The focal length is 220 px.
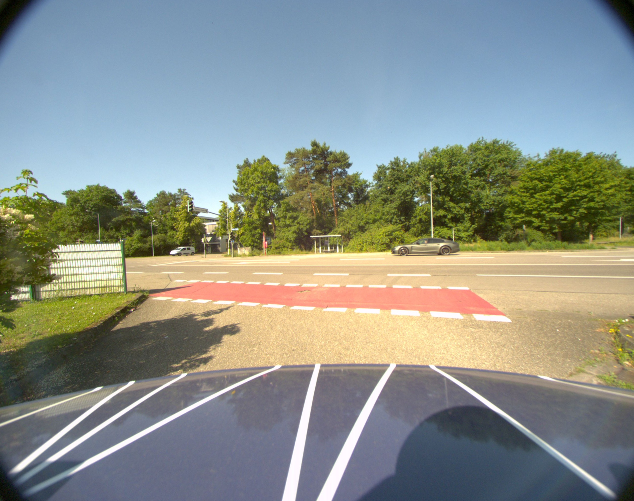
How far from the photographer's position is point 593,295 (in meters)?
5.38

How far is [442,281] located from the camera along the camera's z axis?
750cm

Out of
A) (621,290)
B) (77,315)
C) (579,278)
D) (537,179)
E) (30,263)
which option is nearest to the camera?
(30,263)

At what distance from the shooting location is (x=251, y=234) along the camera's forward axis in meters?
35.0

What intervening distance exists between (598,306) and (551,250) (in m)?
18.8

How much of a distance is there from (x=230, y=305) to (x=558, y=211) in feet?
95.4

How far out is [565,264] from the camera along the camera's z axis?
9.89 metres

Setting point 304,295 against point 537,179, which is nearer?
point 304,295

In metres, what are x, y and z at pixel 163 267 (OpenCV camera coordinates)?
(-11.21, 1.04, 16.13)

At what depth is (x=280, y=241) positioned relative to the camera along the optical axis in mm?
33453

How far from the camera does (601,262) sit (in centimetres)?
977

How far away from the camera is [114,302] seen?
19.9 feet

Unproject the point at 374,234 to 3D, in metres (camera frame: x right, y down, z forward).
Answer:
(7.28, -2.38, 28.87)

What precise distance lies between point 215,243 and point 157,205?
18.4 metres

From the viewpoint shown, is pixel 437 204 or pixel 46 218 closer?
pixel 46 218

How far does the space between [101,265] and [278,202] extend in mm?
31794

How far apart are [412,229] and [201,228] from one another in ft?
147

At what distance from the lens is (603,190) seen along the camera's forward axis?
19.9m

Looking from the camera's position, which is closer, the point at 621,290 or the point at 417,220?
the point at 621,290

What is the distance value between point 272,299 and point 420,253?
14407 mm

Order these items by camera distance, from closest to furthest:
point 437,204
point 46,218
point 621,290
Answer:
point 46,218
point 621,290
point 437,204

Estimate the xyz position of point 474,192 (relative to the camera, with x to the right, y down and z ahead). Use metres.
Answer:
(20.59, -8.01, 29.36)

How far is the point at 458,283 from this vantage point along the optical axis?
713 centimetres
